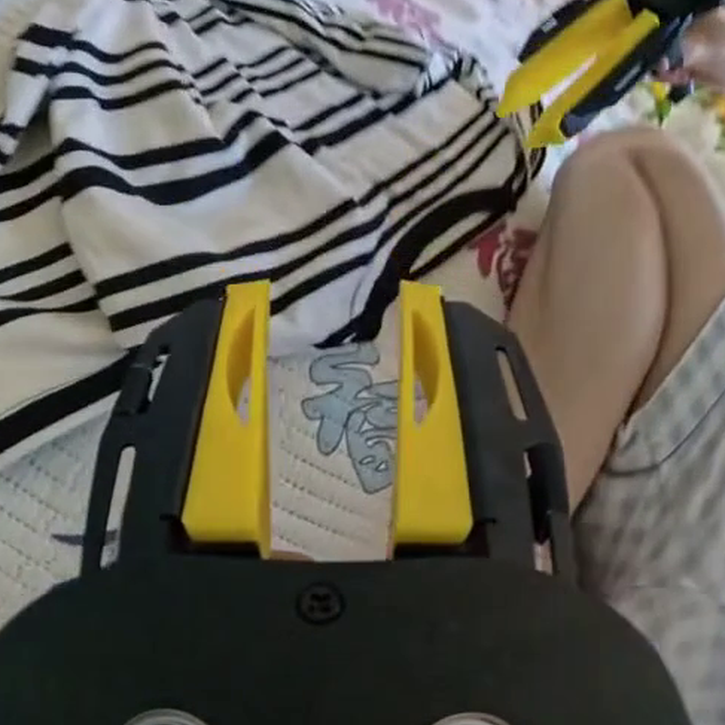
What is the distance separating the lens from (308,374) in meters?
0.225

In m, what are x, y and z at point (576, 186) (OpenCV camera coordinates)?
(0.171, -0.129, 0.283)

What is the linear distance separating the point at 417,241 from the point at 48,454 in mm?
253

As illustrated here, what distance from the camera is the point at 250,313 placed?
4.04 inches

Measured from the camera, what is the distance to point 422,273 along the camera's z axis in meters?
0.278

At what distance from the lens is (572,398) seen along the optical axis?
0.253 m

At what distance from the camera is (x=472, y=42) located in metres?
0.446

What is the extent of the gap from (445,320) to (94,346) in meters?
0.161

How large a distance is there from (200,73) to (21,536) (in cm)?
28.2

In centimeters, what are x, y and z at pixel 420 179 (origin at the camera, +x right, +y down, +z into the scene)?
(4.6, -13.7, 29.5)

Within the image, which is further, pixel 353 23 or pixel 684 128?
pixel 684 128

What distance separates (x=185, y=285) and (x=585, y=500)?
0.278m

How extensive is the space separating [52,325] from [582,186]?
359 mm

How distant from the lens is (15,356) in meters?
0.151

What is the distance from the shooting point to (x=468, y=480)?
75mm

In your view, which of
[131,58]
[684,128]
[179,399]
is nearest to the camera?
[179,399]

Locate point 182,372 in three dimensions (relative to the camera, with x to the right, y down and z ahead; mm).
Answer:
(-39, 3, 87)

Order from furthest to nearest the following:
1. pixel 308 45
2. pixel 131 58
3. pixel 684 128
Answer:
pixel 684 128 > pixel 308 45 > pixel 131 58

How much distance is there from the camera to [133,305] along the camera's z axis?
0.567 ft

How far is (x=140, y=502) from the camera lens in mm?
66

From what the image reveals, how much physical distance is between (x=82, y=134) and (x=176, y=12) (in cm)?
15.3

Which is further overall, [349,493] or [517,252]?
[517,252]
